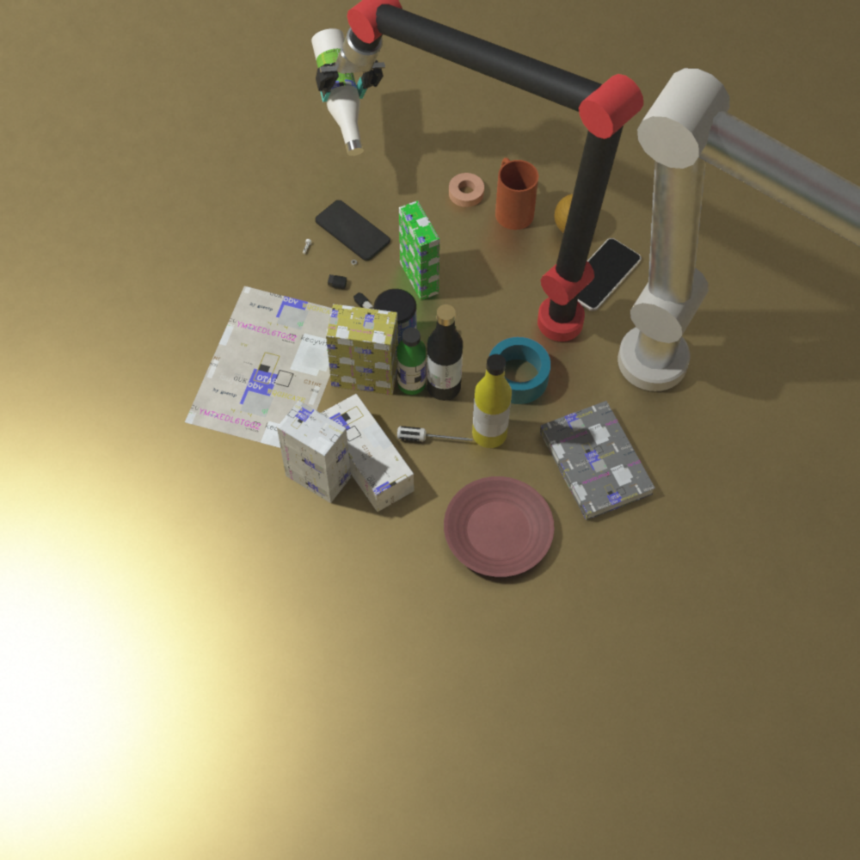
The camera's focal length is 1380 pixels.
How far is the book near (596,460) away from the bottle near (445,356)? Use a full sentence.
=> The straight-line distance between the book near (596,460) and the bottle near (445,356) is 0.31 meters.
Depth estimate for the plate near (499,526), please. Use a full sentence.
=> In camera coordinates, the plate near (499,526) has a depth of 2.27 meters.
depth of the plug near (337,281)
Use a full sentence.
=> In this image, the depth of the plug near (337,281) is roughly 2.50 meters.
Calculate the distance from pixel (532,228) to the plug near (337,281). Use a full sentence.
=> A straight line from pixel (532,228) to the plug near (337,281) would be 0.39 meters long.
nearer the camera? pixel (482,405) or pixel (785,105)
Use a full sentence.
=> Of pixel (482,405) and pixel (785,105), the shallower in depth is pixel (482,405).
Kindly provide the distance between pixel (570,129) and the plate near (499,526). Use a full sentence.
=> The estimated distance from the plate near (499,526) to pixel (570,129) is 0.87 meters.
Which sits closer to the camera, pixel (570,129) or pixel (384,596), in this frame? Use a full sentence.
=> Measured from the camera, the closer of pixel (570,129) and pixel (384,596) is pixel (384,596).
How much distance separates the camera from the bottle near (445,356)? Use a full sentence.
=> In camera coordinates, the bottle near (445,356) has a depth of 2.27 meters.
